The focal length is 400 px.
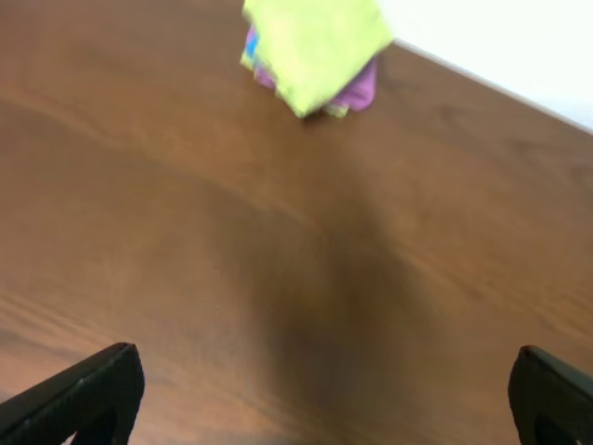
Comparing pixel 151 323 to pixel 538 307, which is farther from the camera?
pixel 538 307

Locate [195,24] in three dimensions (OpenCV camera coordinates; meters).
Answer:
(-0.127, -0.252, 0.517)

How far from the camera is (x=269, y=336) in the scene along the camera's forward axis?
359 millimetres

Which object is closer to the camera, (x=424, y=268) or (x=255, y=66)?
(x=424, y=268)

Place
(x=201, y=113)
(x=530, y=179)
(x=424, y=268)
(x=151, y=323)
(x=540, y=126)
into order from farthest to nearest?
(x=540, y=126) > (x=530, y=179) > (x=201, y=113) > (x=424, y=268) > (x=151, y=323)

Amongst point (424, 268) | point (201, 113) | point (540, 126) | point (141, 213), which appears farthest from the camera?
point (540, 126)

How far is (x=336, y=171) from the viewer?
455mm

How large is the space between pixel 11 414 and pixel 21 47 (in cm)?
50.8

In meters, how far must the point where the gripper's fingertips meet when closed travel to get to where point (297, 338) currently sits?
0.277

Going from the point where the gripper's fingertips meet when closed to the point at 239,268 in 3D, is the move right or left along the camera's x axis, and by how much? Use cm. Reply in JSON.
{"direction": "left", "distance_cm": 5.9}

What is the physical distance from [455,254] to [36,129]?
45.0cm

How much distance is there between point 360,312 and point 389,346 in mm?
42

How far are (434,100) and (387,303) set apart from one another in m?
0.305

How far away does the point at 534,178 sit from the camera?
0.514 m

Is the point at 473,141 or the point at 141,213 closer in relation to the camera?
the point at 141,213

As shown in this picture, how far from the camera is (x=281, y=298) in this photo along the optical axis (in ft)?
1.234

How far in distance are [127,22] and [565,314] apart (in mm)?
614

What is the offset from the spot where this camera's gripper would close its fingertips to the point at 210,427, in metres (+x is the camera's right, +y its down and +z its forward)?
(-0.073, 0.128, 0.225)

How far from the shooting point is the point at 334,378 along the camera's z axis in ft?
1.157

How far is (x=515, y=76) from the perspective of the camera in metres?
0.569

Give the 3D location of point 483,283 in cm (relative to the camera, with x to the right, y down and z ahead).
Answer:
(20.5, 6.7, 42.5)

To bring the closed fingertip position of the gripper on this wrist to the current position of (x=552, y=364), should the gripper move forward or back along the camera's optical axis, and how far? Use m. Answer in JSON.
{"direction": "back", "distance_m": 0.017}

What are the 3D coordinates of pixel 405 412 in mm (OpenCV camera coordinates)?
(98, 170, 351)

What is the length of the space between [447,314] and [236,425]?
228 mm

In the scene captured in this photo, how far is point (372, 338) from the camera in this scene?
1.233 feet

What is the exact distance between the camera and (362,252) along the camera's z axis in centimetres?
41.4

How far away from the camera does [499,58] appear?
55.8cm
